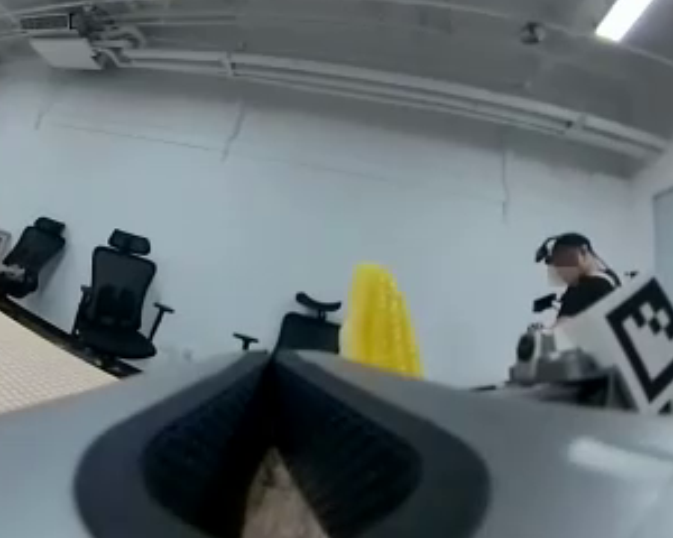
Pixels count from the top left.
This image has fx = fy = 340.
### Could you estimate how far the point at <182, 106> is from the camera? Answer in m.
around 2.792 metres

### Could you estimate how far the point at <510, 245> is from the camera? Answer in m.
around 2.732 metres

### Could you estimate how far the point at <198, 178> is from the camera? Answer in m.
around 2.708 metres

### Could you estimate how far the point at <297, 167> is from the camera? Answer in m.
around 2.744 metres

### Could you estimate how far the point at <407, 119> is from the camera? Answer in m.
around 2.822 metres

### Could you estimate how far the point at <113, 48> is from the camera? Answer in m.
around 2.298 metres

